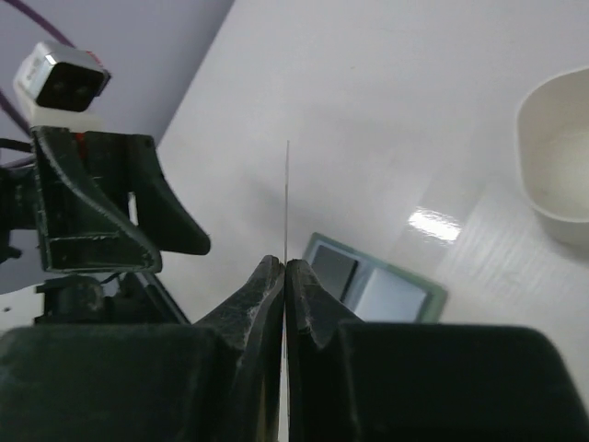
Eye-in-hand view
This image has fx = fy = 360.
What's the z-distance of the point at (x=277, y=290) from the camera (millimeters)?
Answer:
101
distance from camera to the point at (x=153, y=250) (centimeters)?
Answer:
23.7
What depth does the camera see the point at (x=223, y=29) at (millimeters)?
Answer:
689
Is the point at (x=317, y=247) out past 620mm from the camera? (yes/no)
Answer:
No.
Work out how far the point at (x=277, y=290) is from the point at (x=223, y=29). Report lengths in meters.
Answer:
0.712
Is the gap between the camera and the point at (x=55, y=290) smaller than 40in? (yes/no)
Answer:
Yes.
